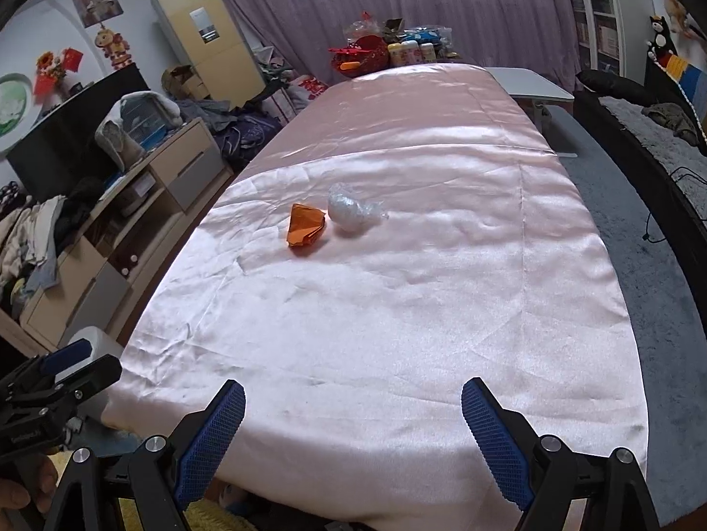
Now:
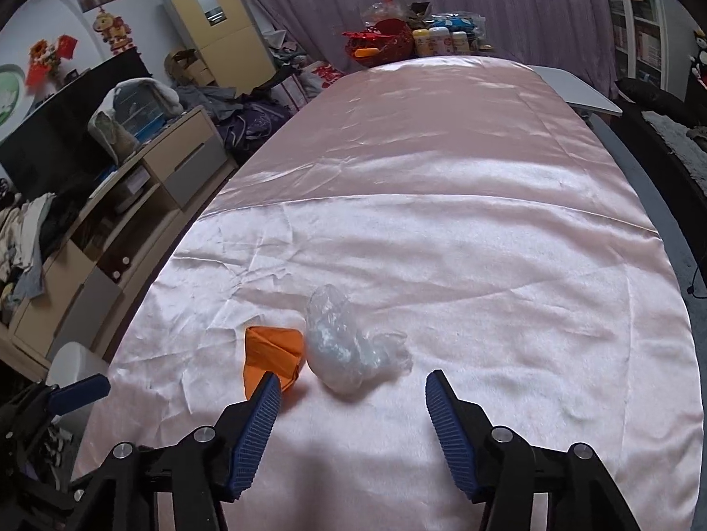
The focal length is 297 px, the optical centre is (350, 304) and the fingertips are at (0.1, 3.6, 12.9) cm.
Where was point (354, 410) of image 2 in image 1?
[357, 240]
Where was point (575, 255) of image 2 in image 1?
[486, 165]
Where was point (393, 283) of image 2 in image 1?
[375, 188]
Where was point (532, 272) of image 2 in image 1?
[456, 174]
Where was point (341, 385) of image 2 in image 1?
[348, 222]
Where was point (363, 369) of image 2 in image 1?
[360, 213]
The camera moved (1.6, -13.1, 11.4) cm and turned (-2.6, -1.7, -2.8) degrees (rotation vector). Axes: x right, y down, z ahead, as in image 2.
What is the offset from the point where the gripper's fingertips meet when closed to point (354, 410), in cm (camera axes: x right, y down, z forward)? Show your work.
Same point in image 1: (357, 240)
Lens distortion: small
Without the rotation = (357, 240) rotated by (2.6, 1.7, 2.8) degrees = (369, 226)
Parallax in y = 226 - 410 = -184 px
Pixels from centre = 226 - 304 = -78 px
Depth = (focal length * move down - pixels from centre * move ahead) / parallax = (297 * (-13.1) - (-78) * 11.4) / (-184) = (-3890.7 - (-889.2)) / (-184) = -3001.5 / (-184) = 16.3 cm
Right of the camera ≈ 0.3 cm
Down from the camera ≈ 6.0 cm
Offset = (right, down, depth) - fingertips = (0.3, 6.0, 16.3) - (0.1, 3.6, 12.9) = (0.2, 2.4, 3.4) cm
Between the fingers? no
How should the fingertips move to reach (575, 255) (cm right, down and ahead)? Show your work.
Same point in image 1: (486, 165)
Lens distortion: too large to triangulate
Estimated depth ≈ 15.9 cm
Right of the camera ≈ 15.5 cm
Down from the camera ≈ -3.4 cm
Offset = (right, down, depth) - fingertips = (15.5, -3.4, 15.9) - (0.1, 3.6, 12.9) = (15.4, -7.0, 3.0) cm
Between the fingers? no
